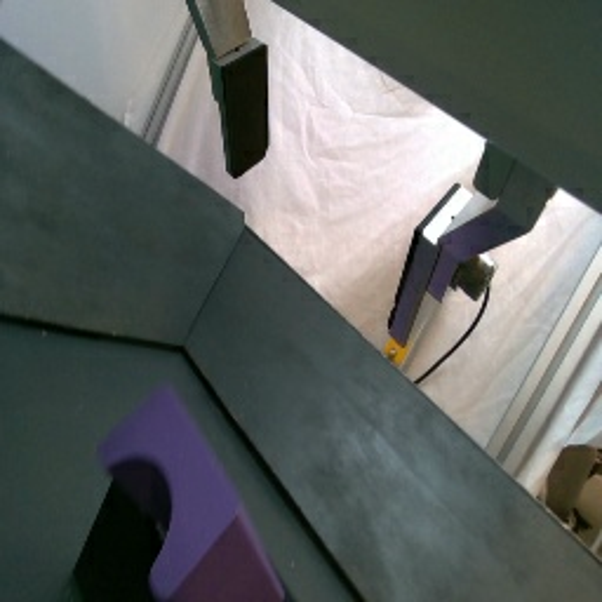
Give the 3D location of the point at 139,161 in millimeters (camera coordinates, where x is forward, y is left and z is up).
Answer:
(483, 203, 141)

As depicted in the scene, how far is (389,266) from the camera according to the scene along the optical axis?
60.5 centimetres

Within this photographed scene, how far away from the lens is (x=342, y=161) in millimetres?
682

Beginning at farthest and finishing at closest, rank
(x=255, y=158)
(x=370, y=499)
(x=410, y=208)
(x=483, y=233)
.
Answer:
(x=410, y=208), (x=370, y=499), (x=255, y=158), (x=483, y=233)

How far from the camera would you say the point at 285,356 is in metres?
0.51

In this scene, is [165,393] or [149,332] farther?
[149,332]

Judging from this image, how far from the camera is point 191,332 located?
525mm

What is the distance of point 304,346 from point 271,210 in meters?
0.29

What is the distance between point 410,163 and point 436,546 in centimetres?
44.8

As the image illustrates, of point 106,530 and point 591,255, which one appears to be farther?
point 591,255

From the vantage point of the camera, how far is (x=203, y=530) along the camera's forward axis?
13.4 cm

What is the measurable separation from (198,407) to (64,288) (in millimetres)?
174

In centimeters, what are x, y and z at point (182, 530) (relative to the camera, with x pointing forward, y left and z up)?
(13.5, 4.1, -6.3)

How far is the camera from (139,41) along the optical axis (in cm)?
91.5

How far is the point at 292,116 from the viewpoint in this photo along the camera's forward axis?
0.76 meters

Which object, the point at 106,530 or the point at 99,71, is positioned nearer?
the point at 106,530

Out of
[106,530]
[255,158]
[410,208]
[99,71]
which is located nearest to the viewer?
[255,158]

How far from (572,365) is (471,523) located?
0.21 meters

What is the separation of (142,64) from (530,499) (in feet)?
3.45

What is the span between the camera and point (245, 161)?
0.16 meters

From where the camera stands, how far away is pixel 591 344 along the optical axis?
458 millimetres

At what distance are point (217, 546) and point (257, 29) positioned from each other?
90.9 centimetres

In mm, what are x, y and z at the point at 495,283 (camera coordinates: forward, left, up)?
(539, -296, 22)
